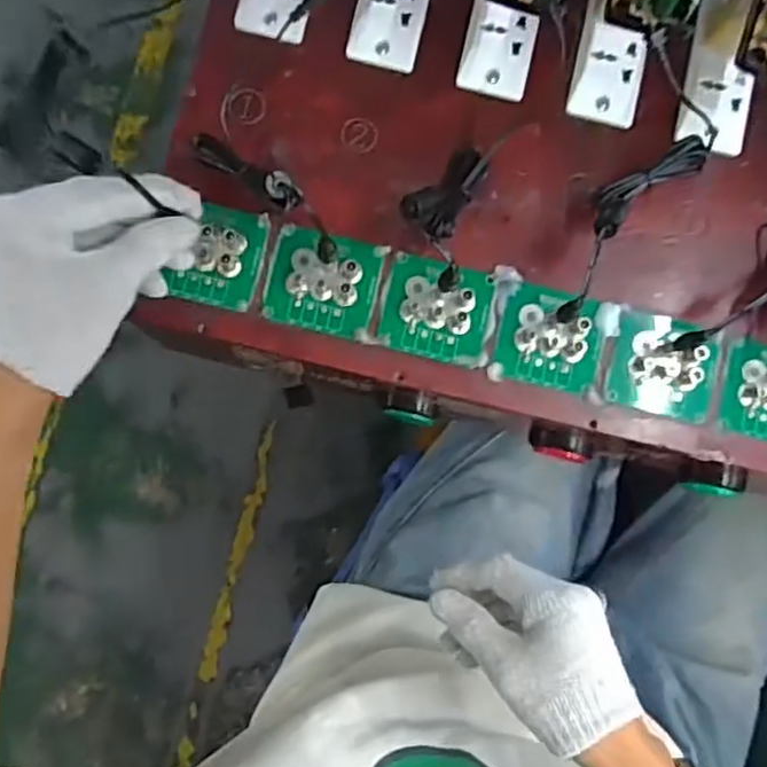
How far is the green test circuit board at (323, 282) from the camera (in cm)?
45.8
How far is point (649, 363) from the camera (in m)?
0.454
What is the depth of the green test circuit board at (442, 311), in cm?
45.9
